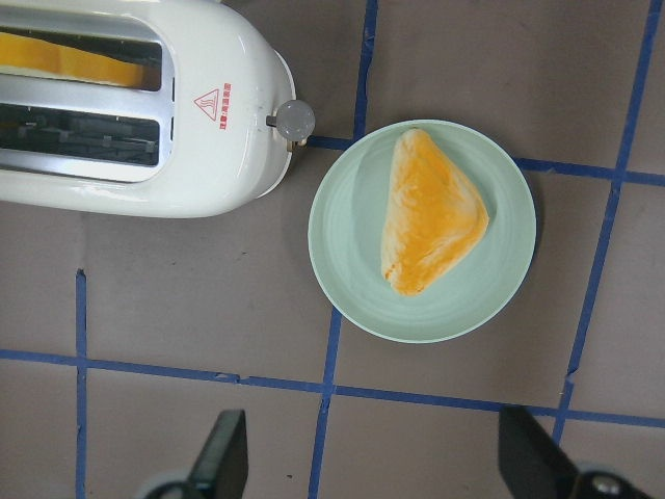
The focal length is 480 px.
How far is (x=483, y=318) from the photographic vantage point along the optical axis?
43.8 cm

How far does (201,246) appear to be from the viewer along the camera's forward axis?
0.445 m

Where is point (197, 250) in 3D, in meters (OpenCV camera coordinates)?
(-0.131, 0.003, 0.446)

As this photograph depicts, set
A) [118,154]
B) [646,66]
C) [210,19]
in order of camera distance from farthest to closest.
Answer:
[646,66] > [118,154] > [210,19]

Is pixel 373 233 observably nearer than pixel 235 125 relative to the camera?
No

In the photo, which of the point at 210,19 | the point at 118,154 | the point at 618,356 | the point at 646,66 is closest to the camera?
the point at 210,19

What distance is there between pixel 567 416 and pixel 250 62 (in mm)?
444

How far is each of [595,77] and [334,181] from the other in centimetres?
24.2

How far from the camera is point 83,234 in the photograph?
0.444 m

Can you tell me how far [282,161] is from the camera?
1.154 feet

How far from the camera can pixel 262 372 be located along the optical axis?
18.55 inches

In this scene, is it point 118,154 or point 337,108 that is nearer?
point 118,154

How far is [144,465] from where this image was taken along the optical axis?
1.620 ft

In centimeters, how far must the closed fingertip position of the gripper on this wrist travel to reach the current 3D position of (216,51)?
21.1

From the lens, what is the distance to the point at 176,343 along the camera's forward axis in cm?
46.5

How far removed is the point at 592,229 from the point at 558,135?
9.2 cm

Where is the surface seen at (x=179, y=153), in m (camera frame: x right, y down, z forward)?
(-0.091, -0.053, 0.274)

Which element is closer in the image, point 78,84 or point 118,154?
point 78,84

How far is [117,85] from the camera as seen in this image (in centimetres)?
27.2

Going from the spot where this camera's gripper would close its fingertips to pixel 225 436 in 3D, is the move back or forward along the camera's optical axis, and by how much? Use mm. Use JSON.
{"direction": "back", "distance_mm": 31}

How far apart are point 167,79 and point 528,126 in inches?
11.91

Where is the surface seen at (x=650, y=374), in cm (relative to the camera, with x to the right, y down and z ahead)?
(30.7, 12.6, 47.0)

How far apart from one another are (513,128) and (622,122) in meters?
0.096

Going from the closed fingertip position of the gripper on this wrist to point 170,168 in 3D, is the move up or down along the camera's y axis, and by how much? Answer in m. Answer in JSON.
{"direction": "up", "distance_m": 0.105}

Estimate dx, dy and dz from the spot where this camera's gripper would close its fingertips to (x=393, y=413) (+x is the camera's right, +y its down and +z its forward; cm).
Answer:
(4.4, 10.7, 32.0)

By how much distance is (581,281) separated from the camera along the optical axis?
1.475ft

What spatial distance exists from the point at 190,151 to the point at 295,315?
0.224 m
